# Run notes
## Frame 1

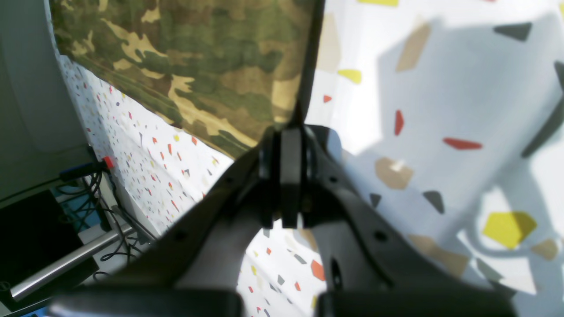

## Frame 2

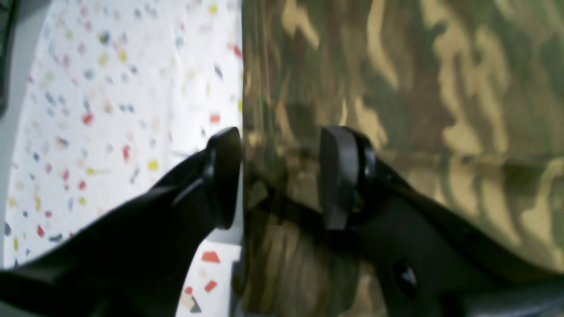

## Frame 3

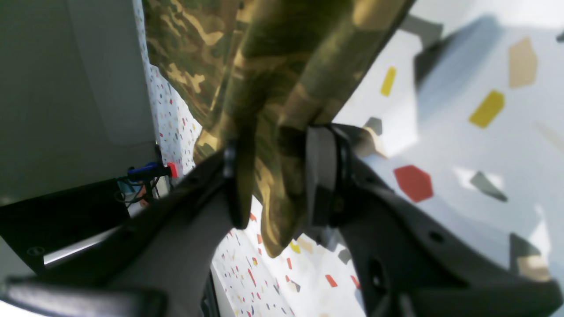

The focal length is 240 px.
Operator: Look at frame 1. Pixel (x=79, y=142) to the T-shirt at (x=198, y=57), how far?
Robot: 65.8 centimeters
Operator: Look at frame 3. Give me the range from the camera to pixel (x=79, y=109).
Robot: 49.2 centimeters
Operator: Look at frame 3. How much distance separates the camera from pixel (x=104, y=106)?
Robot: 51.8 centimeters
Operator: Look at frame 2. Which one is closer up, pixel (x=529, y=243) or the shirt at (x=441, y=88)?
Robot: pixel (x=529, y=243)
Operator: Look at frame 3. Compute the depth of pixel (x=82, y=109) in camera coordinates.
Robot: 49.5 centimeters
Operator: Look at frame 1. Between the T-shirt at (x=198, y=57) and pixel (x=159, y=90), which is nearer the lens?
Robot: the T-shirt at (x=198, y=57)
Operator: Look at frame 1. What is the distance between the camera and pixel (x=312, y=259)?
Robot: 15.0 centimeters
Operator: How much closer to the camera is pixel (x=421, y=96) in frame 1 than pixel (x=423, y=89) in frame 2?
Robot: 5.9 centimeters
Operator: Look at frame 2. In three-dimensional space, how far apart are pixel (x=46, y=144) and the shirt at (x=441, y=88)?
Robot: 34.8 centimeters
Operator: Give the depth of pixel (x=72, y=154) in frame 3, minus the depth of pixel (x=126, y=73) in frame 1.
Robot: 27.4 centimeters
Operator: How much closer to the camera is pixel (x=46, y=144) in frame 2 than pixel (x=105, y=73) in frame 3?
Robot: 25.2 centimeters
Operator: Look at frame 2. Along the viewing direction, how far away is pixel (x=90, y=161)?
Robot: 21.7 centimeters
